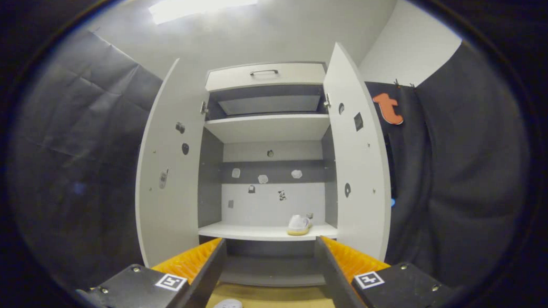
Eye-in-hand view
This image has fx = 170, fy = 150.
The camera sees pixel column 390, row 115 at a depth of 37 inches.
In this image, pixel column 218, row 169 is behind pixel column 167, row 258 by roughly 20 inches.
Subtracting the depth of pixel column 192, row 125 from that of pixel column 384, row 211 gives -12 inches.
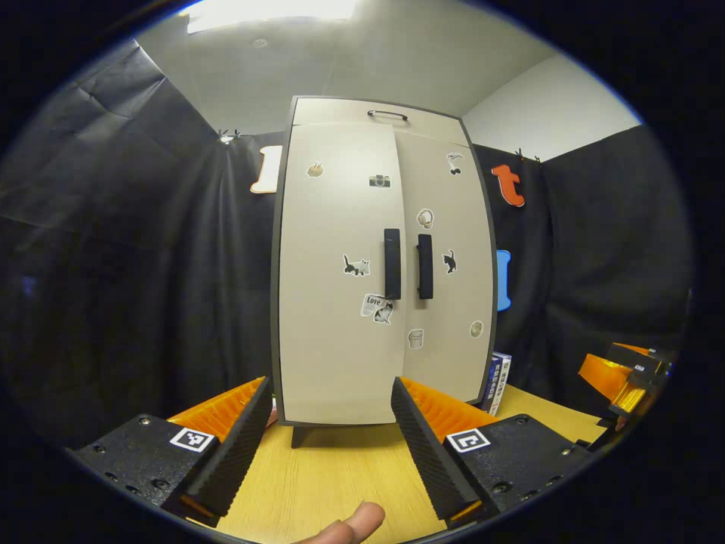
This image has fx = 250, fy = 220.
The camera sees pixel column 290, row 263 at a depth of 18 inches.
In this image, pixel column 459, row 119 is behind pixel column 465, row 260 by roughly 4 inches.
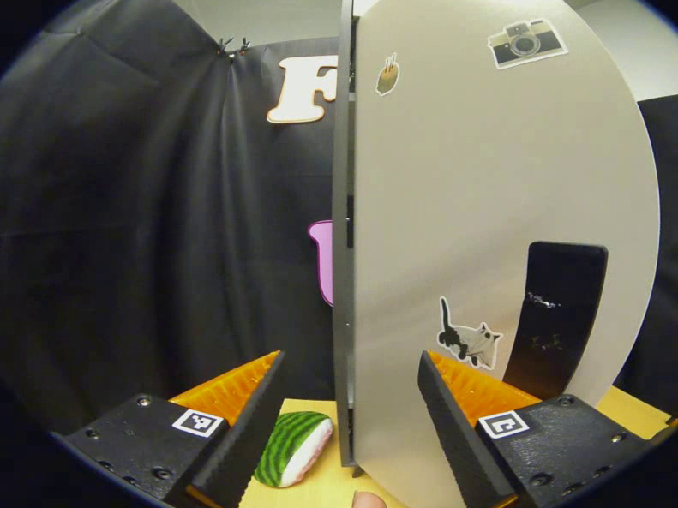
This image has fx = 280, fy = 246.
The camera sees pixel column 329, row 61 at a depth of 28 inches.
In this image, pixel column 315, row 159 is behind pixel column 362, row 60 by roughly 20 inches.
